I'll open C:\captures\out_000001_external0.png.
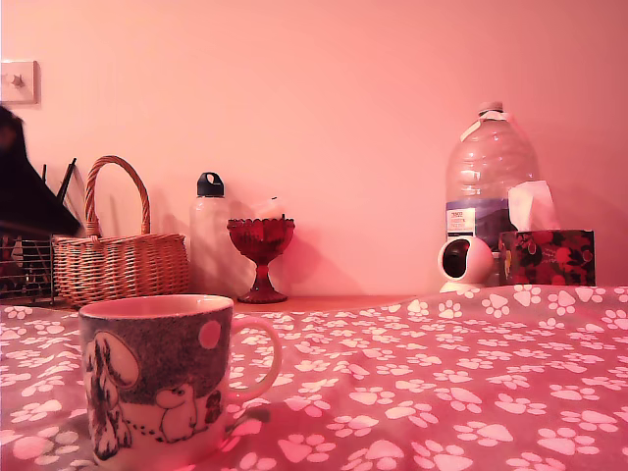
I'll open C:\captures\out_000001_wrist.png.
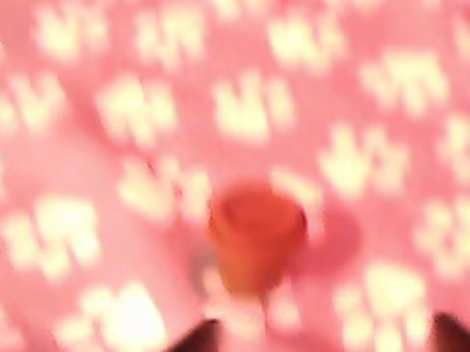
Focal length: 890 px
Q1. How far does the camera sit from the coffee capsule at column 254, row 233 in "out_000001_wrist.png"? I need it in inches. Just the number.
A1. 10.2

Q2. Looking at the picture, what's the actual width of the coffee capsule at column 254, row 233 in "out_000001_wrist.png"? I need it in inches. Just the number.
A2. 1.2

